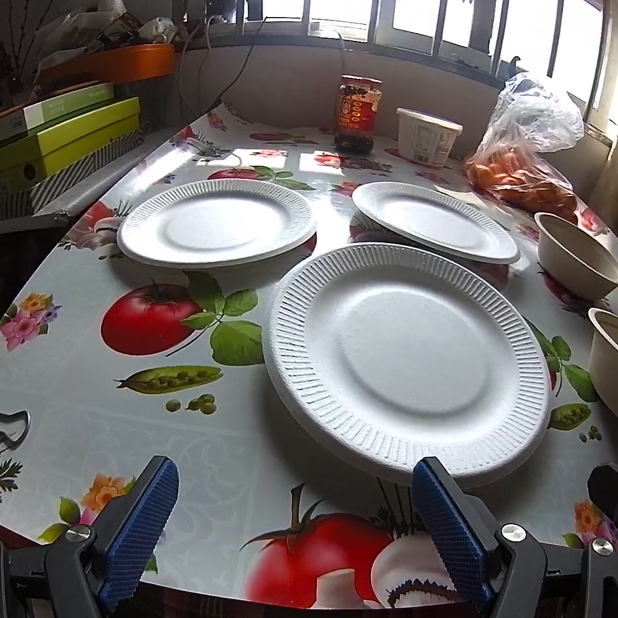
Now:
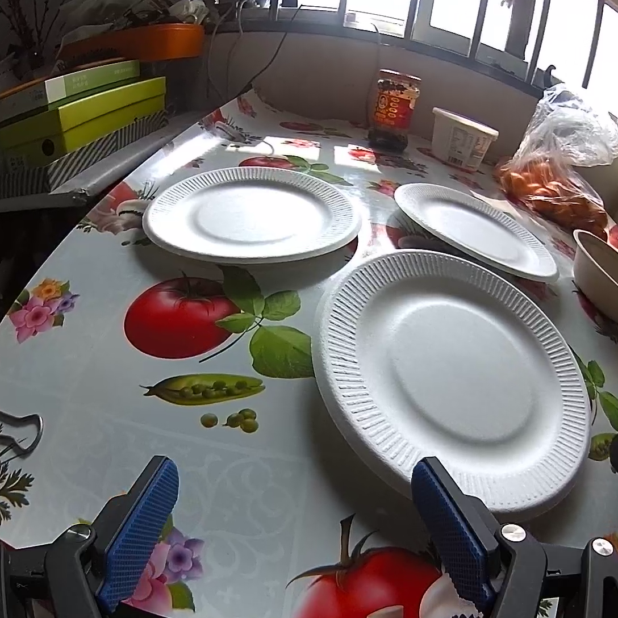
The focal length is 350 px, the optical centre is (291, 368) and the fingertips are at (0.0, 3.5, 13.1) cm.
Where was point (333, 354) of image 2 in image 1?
[282, 340]
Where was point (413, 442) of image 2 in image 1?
[362, 417]
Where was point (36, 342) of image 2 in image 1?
[23, 349]
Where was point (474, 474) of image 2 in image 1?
[422, 443]
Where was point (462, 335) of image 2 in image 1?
[414, 319]
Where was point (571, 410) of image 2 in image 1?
[528, 381]
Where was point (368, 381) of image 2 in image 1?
[316, 363]
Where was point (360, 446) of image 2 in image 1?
[308, 422]
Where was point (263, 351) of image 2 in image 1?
[222, 344]
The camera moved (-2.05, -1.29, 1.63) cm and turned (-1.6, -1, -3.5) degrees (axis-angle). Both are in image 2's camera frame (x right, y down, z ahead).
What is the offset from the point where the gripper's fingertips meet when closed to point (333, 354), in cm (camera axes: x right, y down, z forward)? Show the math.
Same point in image 1: (282, 340)
Lens distortion: small
With the camera's turn undone = (282, 340) rotated by (1.6, 1, 3.5) degrees = (290, 330)
Shift in x = 290 - 333 = -43 px
Pixels from centre = 290 - 291 = -1 px
Depth = (focal length * move right - pixels from centre * move ahead) / shift = (350 * (-2.05) - (-1) * 1.63) / (-43) = (-717.5 - (-1.63)) / (-43) = -715.87 / (-43) = 16.6 cm
Right of the camera = (x - centre x) * depth / focal length = (333 - 291) * 16.6 / 350 = 2.0 cm
Down from the camera = (y - centre y) * depth / focal length = (354 - 368) * 16.6 / 350 = -0.7 cm
From the fingertips = (right, down, depth) - fingertips = (2.0, -0.7, 16.6) - (0.0, 3.5, 13.1) = (2.0, -4.2, 3.5) cm
Between the fingers? no
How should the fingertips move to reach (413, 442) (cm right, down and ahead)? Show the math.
Same point in image 1: (362, 417)
Lens distortion: too large to triangulate
Depth by eye: about 14.6 cm
Right of the camera: about 5.4 cm
Down from the camera: about 3.3 cm
From the fingertips = (right, down, depth) - fingertips = (5.4, 3.3, 14.6) - (0.0, 3.5, 13.1) = (5.4, -0.2, 1.5) cm
Between the fingers? no
